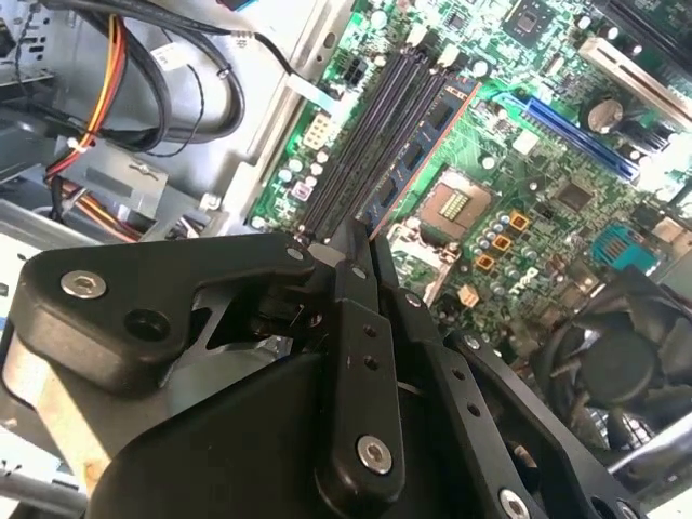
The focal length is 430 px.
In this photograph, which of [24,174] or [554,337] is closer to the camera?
[24,174]

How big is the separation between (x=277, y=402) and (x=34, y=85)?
279 millimetres

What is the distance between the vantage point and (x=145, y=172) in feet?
0.837

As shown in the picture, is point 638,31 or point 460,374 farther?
point 638,31

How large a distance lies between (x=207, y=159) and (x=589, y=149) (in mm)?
264

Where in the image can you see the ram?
(416, 155)

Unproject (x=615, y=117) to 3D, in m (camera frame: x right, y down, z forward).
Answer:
(0.173, -0.091, 0.271)

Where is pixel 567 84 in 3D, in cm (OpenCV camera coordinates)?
(13.9, -10.9, 26.6)

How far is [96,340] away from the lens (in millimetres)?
62

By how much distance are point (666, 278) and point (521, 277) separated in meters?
0.094

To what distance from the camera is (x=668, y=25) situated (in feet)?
0.811

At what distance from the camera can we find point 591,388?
24.4 centimetres

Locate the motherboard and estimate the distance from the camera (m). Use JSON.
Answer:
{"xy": [562, 162], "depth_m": 0.291}

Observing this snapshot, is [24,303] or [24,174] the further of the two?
[24,174]

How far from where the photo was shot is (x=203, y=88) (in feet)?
0.932

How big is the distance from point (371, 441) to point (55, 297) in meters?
0.052

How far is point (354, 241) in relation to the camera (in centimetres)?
14.2

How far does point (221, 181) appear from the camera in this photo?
31.5 cm

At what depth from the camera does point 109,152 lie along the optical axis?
0.817ft
